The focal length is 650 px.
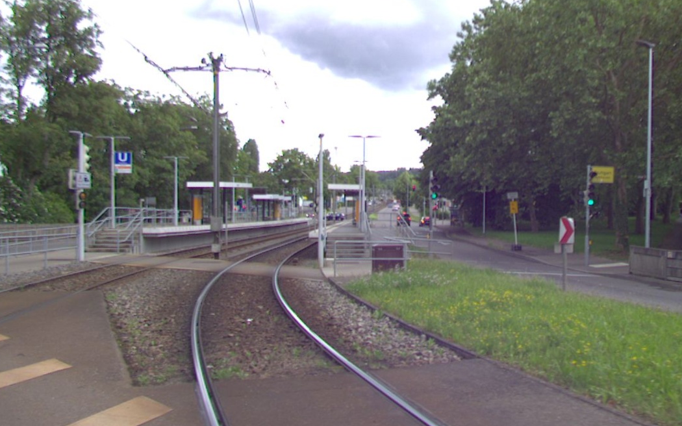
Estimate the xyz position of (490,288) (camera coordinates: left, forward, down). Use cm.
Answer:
(-291, 1238, 144)

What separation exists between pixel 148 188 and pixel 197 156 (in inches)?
263

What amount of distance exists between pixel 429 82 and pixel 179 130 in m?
28.0

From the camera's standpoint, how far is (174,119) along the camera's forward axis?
6784 centimetres

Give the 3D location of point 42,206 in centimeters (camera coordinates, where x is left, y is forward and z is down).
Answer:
(1920, 4510, -47)

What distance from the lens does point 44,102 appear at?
154ft

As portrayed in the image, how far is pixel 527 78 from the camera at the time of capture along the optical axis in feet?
89.9

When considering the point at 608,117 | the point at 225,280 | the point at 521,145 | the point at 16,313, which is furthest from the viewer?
the point at 608,117

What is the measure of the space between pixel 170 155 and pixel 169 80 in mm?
43129

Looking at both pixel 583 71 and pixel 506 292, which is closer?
pixel 506 292

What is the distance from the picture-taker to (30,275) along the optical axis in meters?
17.2

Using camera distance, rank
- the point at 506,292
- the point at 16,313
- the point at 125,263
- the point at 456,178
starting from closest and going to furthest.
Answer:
the point at 16,313, the point at 506,292, the point at 125,263, the point at 456,178

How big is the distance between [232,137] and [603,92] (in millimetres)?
55107

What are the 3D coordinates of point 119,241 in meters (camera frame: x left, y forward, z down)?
(9.34, 29.17, 1.17)

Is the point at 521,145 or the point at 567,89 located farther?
the point at 521,145

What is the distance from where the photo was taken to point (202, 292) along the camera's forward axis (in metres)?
13.6

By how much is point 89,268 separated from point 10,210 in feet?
88.1

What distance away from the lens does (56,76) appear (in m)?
43.4

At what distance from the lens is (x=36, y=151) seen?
143ft

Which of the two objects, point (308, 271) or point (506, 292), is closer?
point (506, 292)

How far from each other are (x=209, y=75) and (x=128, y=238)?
8.24 meters

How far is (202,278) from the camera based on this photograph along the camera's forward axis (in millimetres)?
16520

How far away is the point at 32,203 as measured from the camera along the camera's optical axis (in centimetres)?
4428
